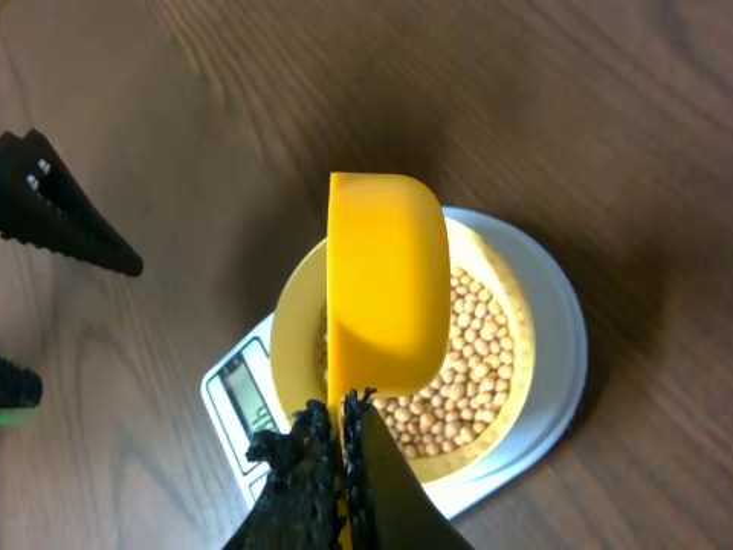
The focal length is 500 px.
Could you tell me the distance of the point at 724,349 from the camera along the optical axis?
0.242 m

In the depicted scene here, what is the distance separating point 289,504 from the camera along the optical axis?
2.53 inches

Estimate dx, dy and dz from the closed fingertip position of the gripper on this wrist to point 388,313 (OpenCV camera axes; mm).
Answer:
(14, -25, 25)

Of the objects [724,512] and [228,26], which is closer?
[724,512]

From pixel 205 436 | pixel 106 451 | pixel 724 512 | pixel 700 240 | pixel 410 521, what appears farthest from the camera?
pixel 106 451

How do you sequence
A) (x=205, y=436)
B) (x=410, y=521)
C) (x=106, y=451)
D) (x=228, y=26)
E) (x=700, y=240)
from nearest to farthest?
(x=410, y=521)
(x=700, y=240)
(x=205, y=436)
(x=106, y=451)
(x=228, y=26)

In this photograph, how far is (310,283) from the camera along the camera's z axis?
0.245 meters

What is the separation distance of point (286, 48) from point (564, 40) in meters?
0.216

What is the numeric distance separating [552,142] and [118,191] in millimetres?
368

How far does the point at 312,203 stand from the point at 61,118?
36.0 cm

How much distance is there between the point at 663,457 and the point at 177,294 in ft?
1.061

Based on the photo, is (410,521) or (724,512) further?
(724,512)

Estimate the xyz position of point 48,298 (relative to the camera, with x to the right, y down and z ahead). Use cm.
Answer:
(-29.9, 2.2, 44.0)

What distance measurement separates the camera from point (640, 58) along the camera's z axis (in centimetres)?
29.5

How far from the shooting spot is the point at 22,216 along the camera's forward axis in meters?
0.180

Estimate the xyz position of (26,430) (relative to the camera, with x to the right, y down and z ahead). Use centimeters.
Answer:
(-29.3, 13.4, 40.2)

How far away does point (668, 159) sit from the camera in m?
0.274

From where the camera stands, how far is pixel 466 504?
24.3 cm

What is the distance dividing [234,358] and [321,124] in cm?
18.3

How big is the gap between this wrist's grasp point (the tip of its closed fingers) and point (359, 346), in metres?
0.029

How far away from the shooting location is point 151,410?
35.7 cm

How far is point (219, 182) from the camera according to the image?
1.292 ft

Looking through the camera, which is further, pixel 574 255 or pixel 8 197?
pixel 574 255

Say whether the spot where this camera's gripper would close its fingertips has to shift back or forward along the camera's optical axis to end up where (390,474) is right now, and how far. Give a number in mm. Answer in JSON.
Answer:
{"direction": "back", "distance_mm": 26}

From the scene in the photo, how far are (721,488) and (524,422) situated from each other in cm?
8.8

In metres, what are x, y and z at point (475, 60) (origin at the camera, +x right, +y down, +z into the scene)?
(0.072, -0.143, 0.336)

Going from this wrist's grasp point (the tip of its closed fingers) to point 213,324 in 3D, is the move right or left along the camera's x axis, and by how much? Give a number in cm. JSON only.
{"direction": "left", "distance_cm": 10.4}
